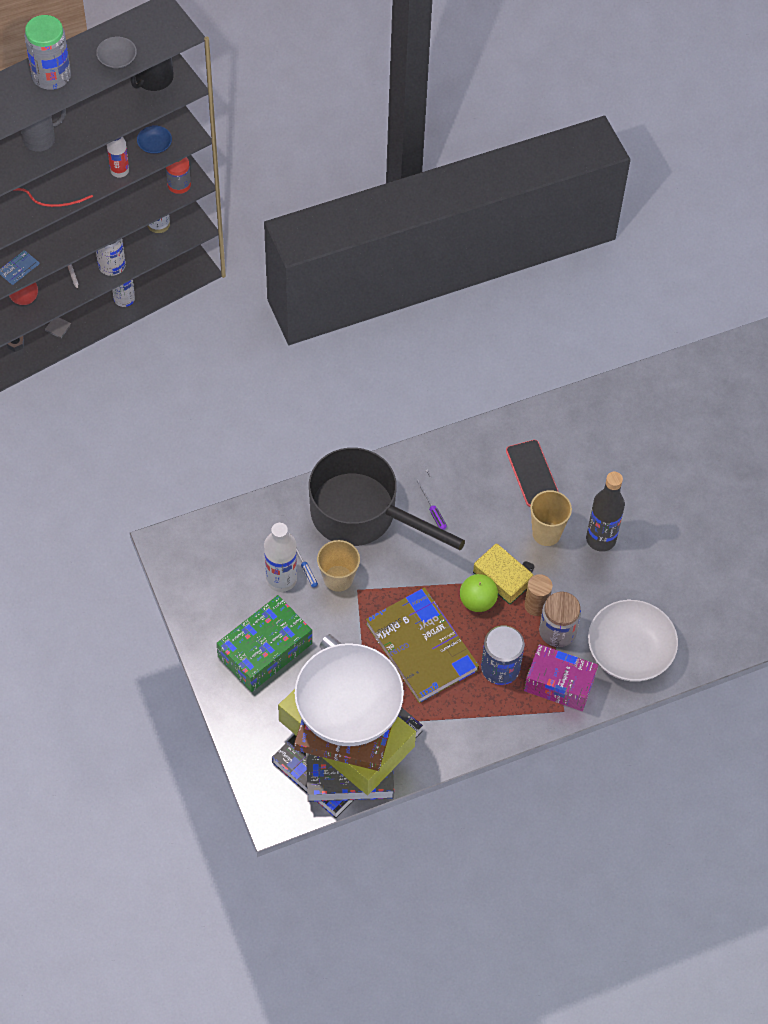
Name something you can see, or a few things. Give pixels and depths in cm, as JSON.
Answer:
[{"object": "cup", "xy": [549, 516], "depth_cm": 428.7}, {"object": "can", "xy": [502, 655], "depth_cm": 403.8}]

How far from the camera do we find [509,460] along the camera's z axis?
14.334 feet

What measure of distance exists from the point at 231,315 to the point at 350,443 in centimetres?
47.5

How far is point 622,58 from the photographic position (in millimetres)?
5908

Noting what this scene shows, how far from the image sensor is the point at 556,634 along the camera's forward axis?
162.18 inches

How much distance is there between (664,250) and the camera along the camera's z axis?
18.367ft

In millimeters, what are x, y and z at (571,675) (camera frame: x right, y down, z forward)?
(348, 303, 4075)

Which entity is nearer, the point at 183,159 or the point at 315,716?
the point at 315,716

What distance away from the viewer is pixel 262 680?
13.482ft

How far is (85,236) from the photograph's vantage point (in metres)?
5.14

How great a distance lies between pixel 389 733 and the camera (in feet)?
12.87

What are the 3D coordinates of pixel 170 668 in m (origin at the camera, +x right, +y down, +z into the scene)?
(-0.485, 0.356, 4.993)

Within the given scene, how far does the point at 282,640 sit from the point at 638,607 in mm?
682

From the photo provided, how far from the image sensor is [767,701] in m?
4.98

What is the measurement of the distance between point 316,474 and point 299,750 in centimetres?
61.8

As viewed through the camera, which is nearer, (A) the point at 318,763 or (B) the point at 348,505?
(A) the point at 318,763

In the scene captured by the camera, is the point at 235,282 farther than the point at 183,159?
Yes

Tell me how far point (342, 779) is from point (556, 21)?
108.60 inches
